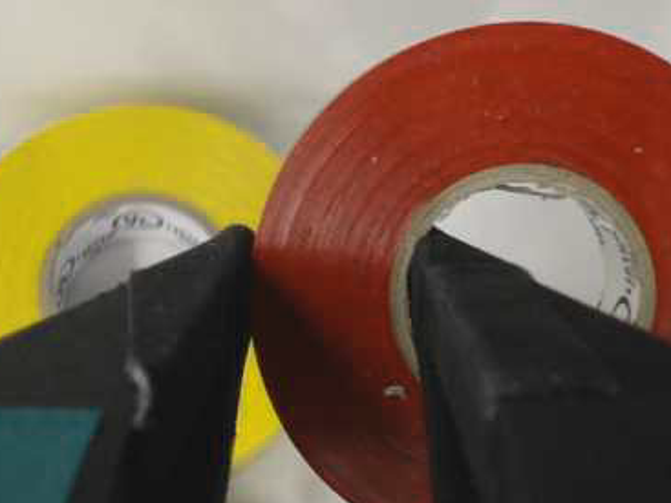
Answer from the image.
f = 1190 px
Input: What's the depth of the spot at x=320, y=300 in this frame? Measure in m. No need to be exact. Leave out the unit.
Output: 0.14
Input: Give me the depth of the spot at x=331, y=361. Measure in m. No need to be exact. Leave out the unit.
Output: 0.14
Input: Determine whether the spot at x=589, y=366 or the spot at x=333, y=90 is closer to the camera.
Output: spot at x=589, y=366
Input: Check: the spot at x=501, y=134 nearer than 0.06 m to camera? Return a boolean.
Output: False
